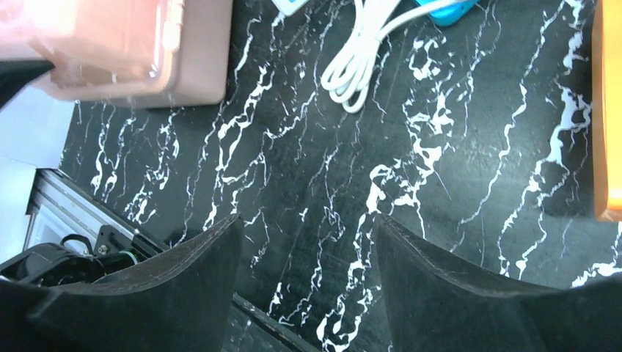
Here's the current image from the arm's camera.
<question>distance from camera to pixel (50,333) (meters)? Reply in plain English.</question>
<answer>0.04 m, roughly.</answer>
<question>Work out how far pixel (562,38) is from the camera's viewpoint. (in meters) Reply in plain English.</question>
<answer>Approximately 0.27 m.</answer>
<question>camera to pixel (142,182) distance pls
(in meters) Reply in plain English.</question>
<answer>That's 0.49 m.</answer>
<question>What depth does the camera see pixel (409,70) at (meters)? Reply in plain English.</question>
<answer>The depth is 0.32 m.</answer>
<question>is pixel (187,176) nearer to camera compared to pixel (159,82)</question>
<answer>no</answer>
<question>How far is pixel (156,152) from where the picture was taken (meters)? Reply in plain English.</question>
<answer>The depth is 0.48 m.</answer>
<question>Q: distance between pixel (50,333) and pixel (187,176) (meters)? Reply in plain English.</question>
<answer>They're about 0.43 m apart.</answer>
